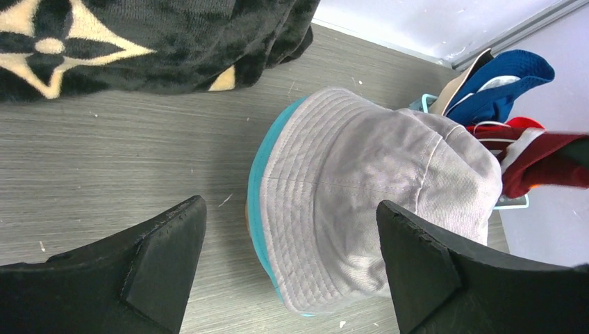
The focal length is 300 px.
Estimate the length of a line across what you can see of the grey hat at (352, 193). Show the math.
True size ≈ 21.2 cm
Endpoints: (255, 246), (467, 132)
Size in the image = sqrt((467 - 255)^2 + (246 - 132)^2) = 241 px
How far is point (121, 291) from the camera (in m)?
0.077
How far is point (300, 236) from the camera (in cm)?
25.1
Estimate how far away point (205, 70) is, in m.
0.351
